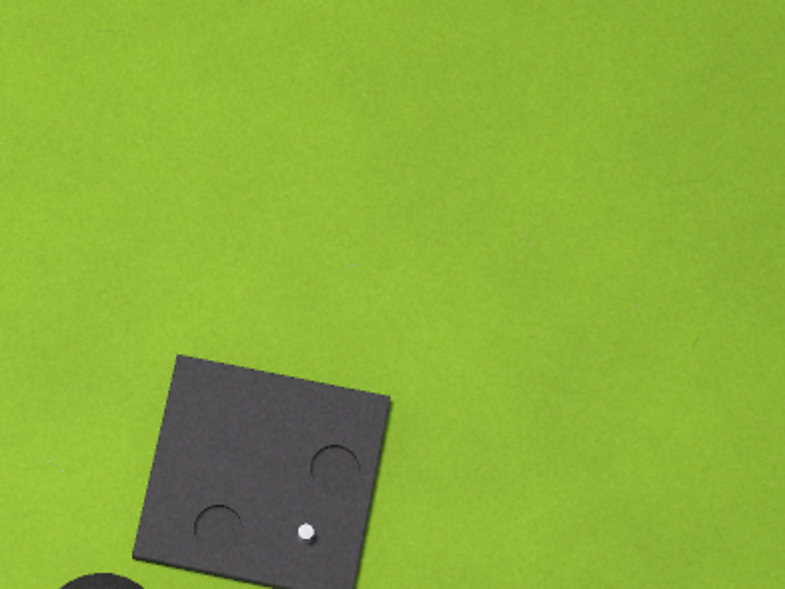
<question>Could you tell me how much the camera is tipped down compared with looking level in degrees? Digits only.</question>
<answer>71</answer>
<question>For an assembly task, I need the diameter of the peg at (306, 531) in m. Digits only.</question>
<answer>0.007</answer>
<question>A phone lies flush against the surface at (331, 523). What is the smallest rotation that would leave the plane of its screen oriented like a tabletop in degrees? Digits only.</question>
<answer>0</answer>
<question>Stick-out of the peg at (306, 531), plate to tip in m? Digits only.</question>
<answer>0.012</answer>
